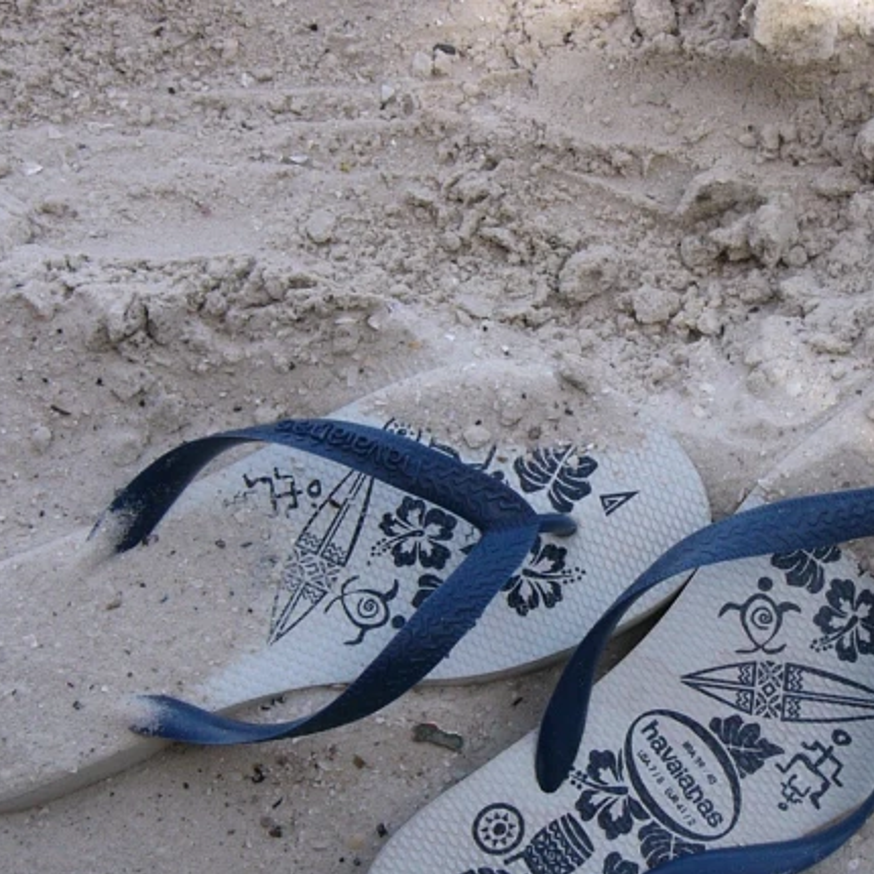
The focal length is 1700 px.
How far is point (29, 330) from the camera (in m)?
0.54
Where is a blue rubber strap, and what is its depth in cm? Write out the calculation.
Location: (417, 631)
Edges: (92, 533), (572, 521)
Span in pixels = sqrt((572 - 92)**2 + (533 - 521)**2) = 480 px
Physical span ~ 14.5 cm
Depth = focal length * physical span / span in pixels = 1700 * 14.5 / 480 = 51.4 cm
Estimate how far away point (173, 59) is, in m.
0.58
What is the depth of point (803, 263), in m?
0.55
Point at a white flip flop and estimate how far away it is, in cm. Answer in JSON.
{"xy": [293, 580], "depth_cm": 53.2}
